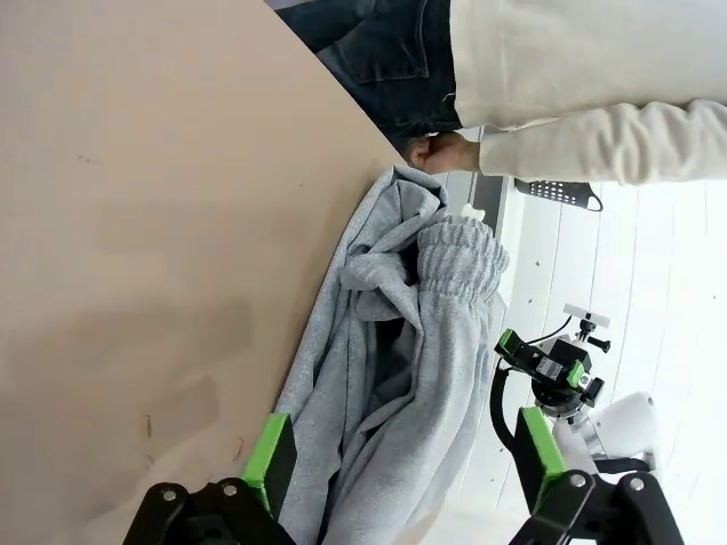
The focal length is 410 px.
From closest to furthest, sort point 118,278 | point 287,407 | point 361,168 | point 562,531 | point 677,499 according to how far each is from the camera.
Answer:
1. point 562,531
2. point 118,278
3. point 287,407
4. point 361,168
5. point 677,499

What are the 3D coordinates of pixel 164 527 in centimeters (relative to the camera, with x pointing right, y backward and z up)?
(-4.3, -7.0, -5.5)

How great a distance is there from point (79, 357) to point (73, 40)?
0.279 ft

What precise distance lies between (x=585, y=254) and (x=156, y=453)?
1.900 m

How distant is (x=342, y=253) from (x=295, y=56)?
0.103 m

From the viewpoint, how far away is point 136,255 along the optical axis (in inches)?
4.29

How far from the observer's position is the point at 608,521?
74 mm

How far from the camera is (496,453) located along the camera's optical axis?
1737 mm

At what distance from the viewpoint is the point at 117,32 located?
85mm

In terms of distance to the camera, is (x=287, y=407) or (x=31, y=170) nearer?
(x=31, y=170)

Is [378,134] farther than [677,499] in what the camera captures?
No

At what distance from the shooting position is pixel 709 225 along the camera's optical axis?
146.4 centimetres

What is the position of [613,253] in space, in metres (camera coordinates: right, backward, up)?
(1.132, -1.638, 0.091)

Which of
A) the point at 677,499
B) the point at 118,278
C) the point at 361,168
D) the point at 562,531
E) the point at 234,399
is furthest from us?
the point at 677,499

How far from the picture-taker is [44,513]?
0.079 m

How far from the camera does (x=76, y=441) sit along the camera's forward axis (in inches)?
3.63

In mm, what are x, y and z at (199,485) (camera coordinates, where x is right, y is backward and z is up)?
(-66, -142, -85)

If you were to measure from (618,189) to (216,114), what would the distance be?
1989 millimetres

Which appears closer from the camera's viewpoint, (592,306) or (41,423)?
(41,423)

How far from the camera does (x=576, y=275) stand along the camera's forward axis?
1688 millimetres

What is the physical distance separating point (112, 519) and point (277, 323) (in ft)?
0.352

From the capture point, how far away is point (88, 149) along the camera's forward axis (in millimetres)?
88

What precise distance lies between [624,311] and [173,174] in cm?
194.2
